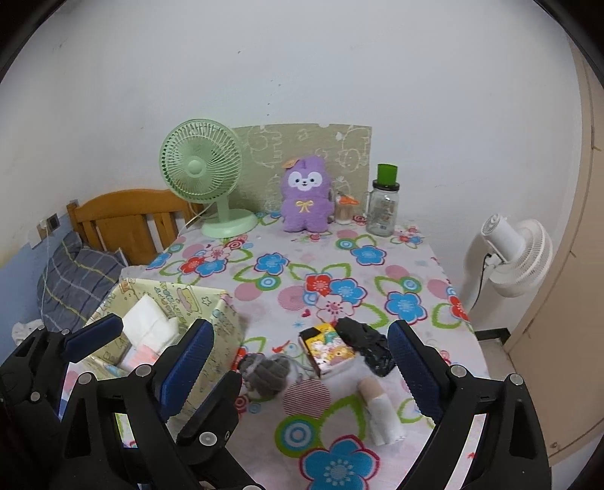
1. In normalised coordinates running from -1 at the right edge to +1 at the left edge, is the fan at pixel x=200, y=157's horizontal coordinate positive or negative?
positive
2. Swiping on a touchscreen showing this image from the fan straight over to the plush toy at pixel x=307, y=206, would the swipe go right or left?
right
